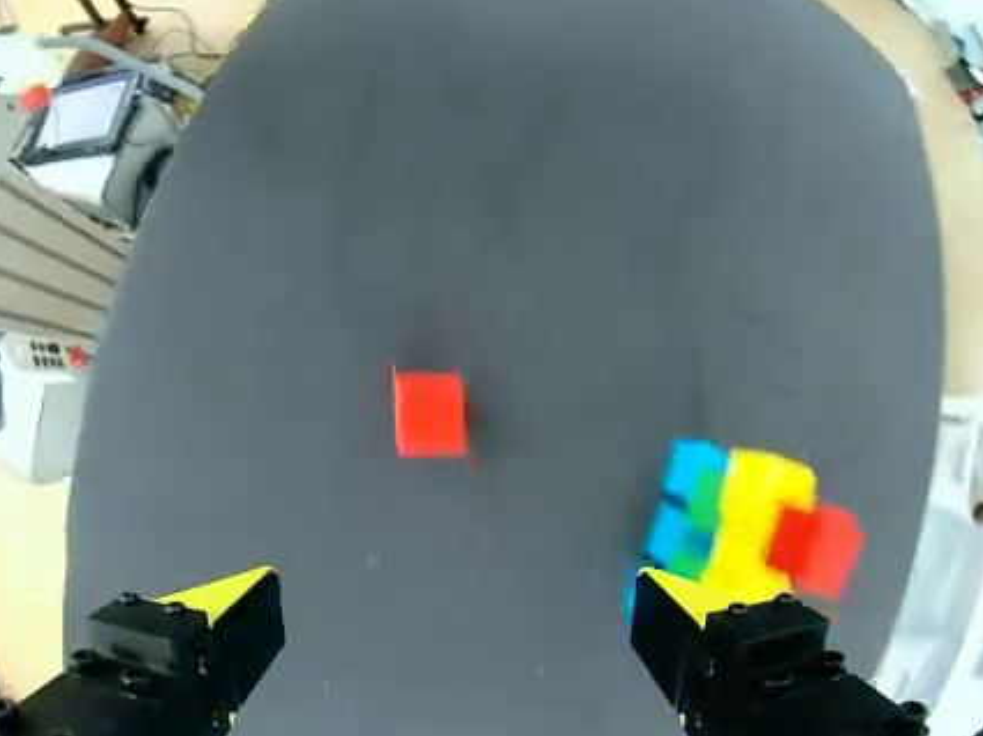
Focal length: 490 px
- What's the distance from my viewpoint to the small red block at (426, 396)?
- About 20.5 cm.
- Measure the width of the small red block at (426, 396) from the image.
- About 2.9 cm.
